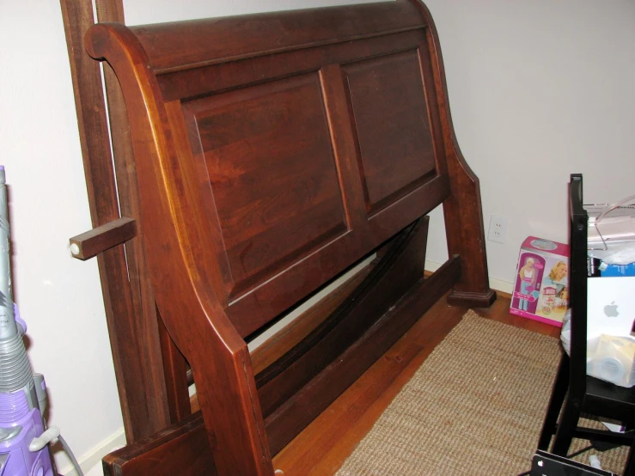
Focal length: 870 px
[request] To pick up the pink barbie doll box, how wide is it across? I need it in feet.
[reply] roughly 0.6 feet
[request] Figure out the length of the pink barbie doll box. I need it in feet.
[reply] roughly 1.0 feet
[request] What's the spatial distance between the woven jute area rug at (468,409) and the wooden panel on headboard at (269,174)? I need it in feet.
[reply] roughly 3.5 feet
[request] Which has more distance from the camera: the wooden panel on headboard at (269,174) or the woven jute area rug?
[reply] the woven jute area rug
